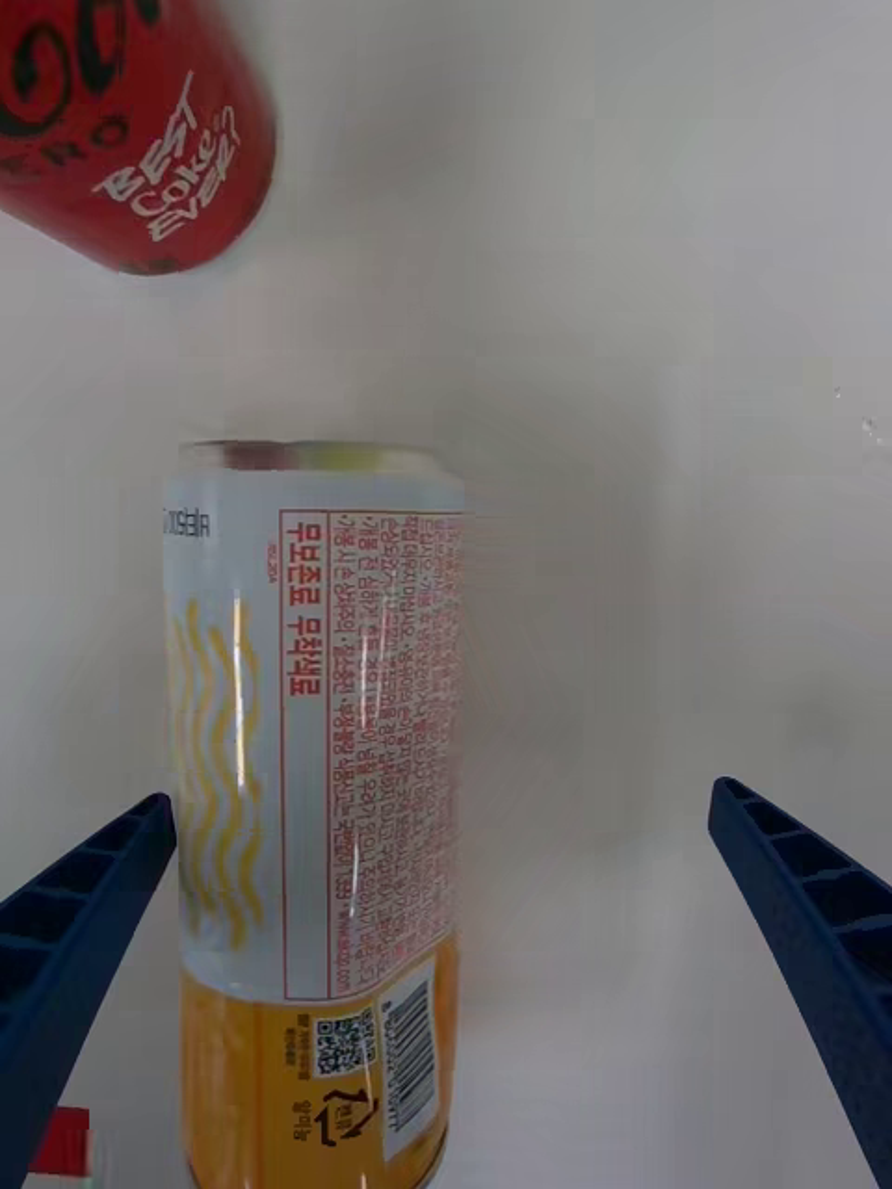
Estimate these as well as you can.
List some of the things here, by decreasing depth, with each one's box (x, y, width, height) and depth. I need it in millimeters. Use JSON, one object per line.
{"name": "white and orange can", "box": [164, 442, 299, 747], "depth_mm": 106}
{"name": "red soda can", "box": [0, 0, 275, 275], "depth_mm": 104}

